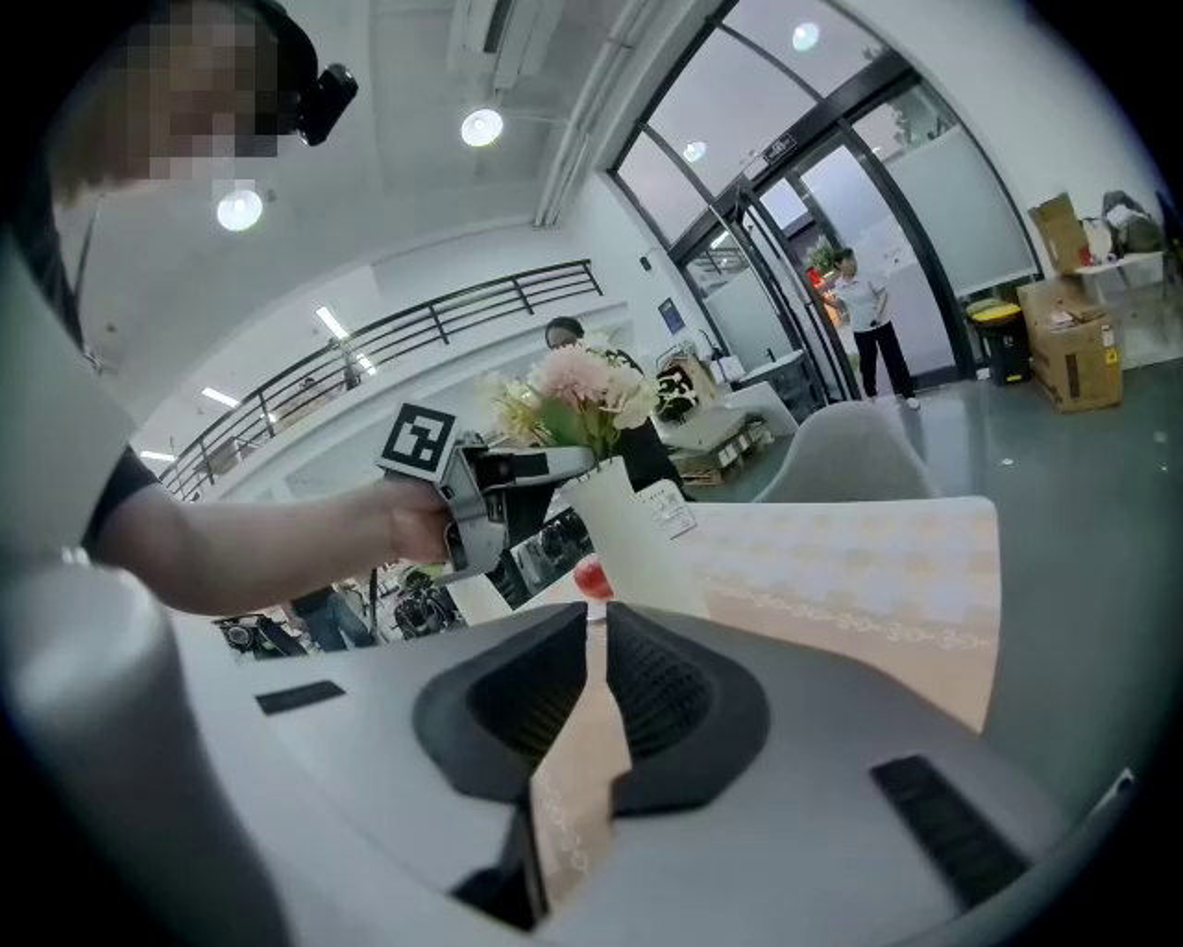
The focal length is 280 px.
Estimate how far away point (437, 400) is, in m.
3.299
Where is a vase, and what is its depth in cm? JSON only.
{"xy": [629, 537], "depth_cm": 28.1}
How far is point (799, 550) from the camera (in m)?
0.325
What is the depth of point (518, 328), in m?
3.458
